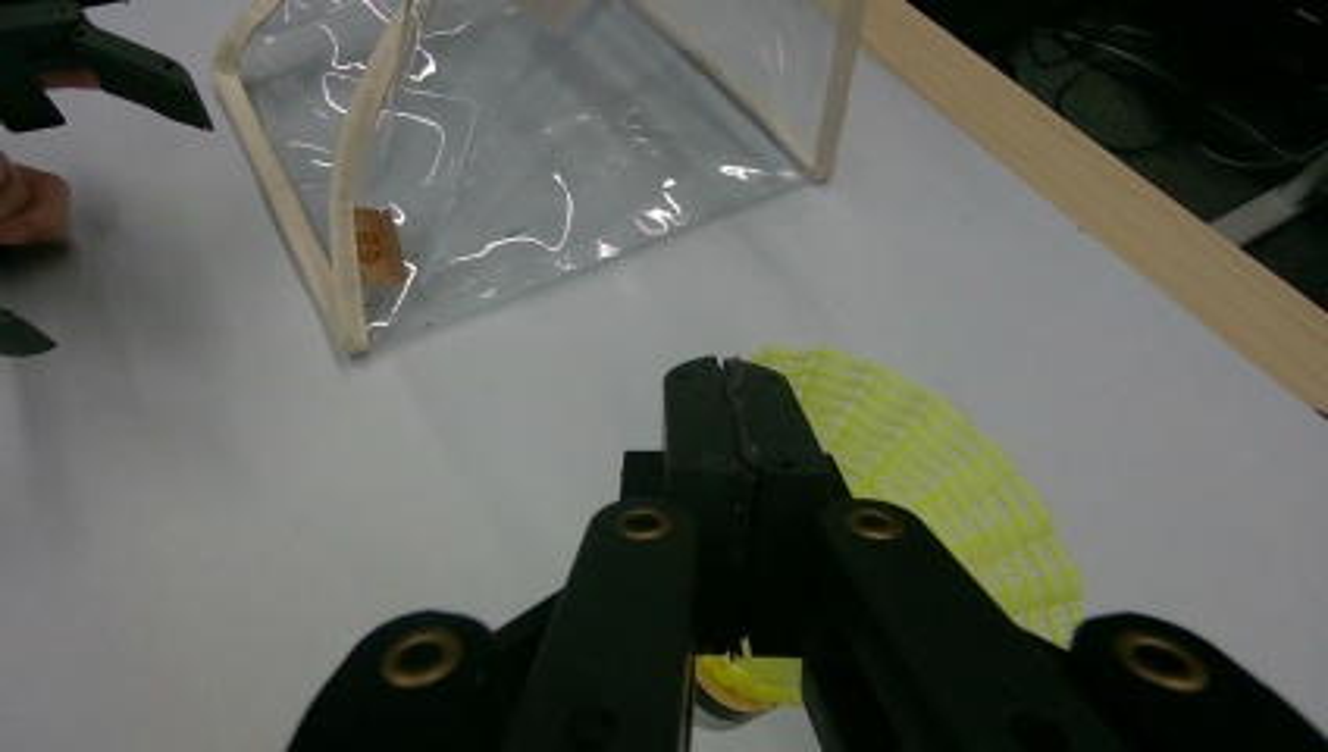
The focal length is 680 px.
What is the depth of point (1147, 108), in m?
1.46
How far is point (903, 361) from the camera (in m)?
0.30
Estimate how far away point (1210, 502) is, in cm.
27.1
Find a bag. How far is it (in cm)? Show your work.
Pixel: (490, 139)
Edge pixels: (258, 177), (825, 177)
Size in pixels = 825 − 258 = 567 px
Actual size ≈ 27.8 cm
Distance = focal length × actual size / size in pixels = 680 × 27.8 / 567 = 33.3 cm
